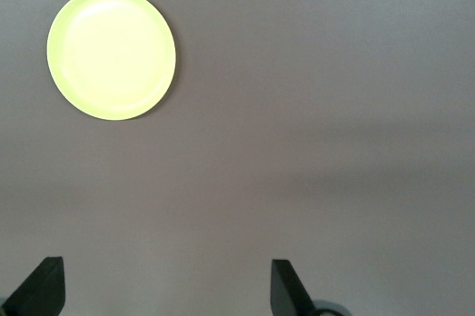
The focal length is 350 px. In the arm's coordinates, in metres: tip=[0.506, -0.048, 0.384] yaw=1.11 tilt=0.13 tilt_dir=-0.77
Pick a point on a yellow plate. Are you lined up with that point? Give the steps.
Yellow plate: at (111, 43)
Where the gripper would land: (195, 119)
Error right in the image ≈ -0.121 m
Error up in the image ≈ 0.115 m
Image right, in the arm's axes = (cos(yaw), sin(yaw)) = (cos(1.11), sin(1.11)) = (0.445, 0.896)
Image up, in the arm's axes = (-sin(yaw), cos(yaw)) = (-0.896, 0.445)
Move = error right · image right + error up · image up = -0.121 · (0.445, 0.896) + 0.115 · (-0.896, 0.445) = (-0.157, -0.057) m
New position = tip + move = (0.506, -0.048) + (-0.157, -0.057) = (0.349, -0.105) m
Distance to move = √((-0.157)² + (-0.057)²) = 0.167 m
Lined up (within 0.02 m)? 0.167 ≥ 0.02, so no
